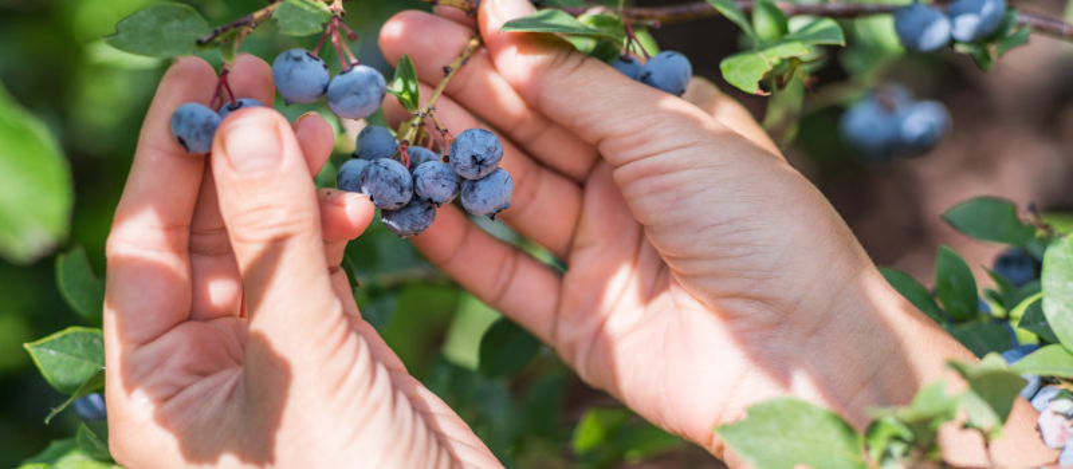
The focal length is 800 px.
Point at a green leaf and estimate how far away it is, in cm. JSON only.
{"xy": [551, 24], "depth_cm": 19.8}
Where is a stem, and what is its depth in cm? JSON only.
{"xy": [436, 95], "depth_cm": 20.8}
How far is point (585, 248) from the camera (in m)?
0.270
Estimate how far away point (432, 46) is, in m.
0.233
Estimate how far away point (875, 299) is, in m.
0.220
